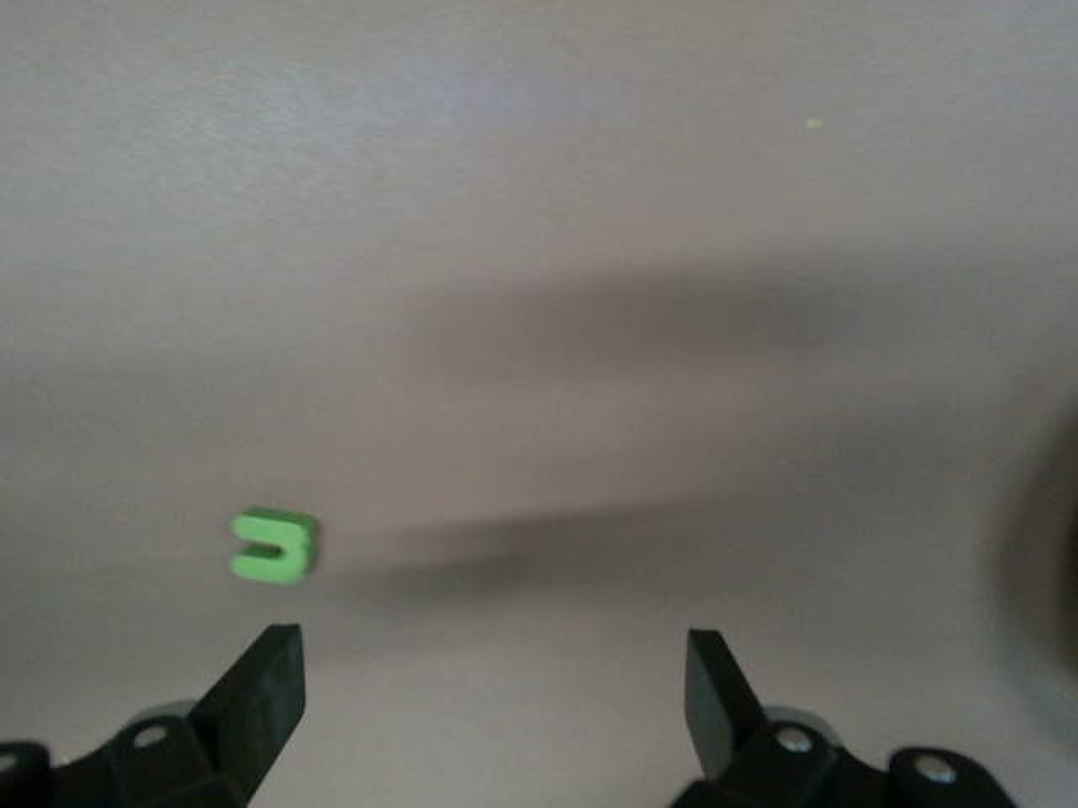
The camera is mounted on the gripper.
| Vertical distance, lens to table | 201 mm. |
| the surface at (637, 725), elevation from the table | 0 mm. |
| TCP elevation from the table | 60 mm. |
